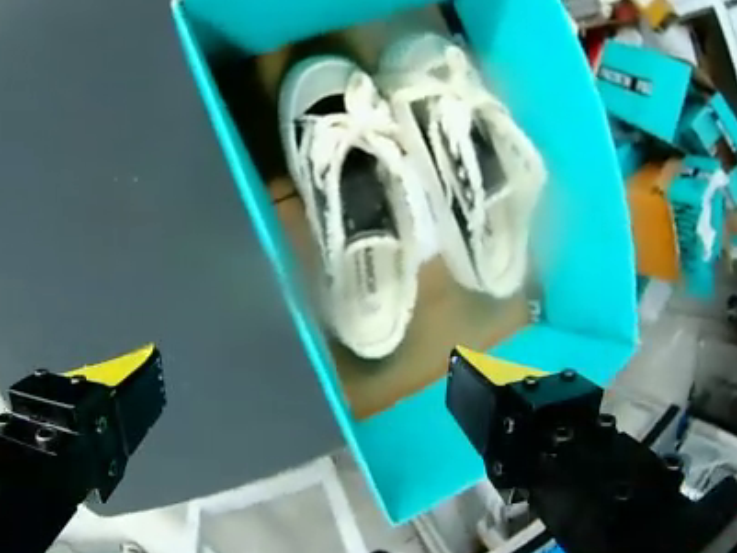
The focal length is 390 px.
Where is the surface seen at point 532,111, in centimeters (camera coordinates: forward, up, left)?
(32.4, 14.9, -16.2)

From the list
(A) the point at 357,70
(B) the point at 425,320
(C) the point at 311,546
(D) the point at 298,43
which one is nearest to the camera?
(A) the point at 357,70

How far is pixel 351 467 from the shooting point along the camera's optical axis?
120.9 centimetres

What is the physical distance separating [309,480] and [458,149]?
4.078 feet

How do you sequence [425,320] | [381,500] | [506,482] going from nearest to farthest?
1. [506,482]
2. [381,500]
3. [425,320]

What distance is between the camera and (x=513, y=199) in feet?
1.148

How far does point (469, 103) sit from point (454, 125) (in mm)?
25

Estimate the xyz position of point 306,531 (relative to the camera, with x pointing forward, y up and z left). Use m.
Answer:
(1.205, -0.960, 0.183)

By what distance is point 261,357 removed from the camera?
367 millimetres

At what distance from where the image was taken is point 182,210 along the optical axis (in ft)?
1.041

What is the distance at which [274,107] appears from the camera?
1.043 ft

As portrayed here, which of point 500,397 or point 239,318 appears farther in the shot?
point 239,318

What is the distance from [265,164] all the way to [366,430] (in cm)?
28.5

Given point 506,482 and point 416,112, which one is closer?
point 506,482

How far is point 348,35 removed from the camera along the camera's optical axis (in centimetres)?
32.4

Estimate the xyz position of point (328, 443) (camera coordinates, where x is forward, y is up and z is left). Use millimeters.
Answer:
(409, -190, 39)

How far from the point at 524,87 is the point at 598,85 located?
126.1 cm

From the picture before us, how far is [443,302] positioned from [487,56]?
0.849ft

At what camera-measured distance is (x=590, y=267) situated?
1.137 ft

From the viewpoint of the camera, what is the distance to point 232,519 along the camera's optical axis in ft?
3.664

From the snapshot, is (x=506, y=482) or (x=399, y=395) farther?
(x=399, y=395)

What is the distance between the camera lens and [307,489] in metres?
1.186

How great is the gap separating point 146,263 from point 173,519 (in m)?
1.344
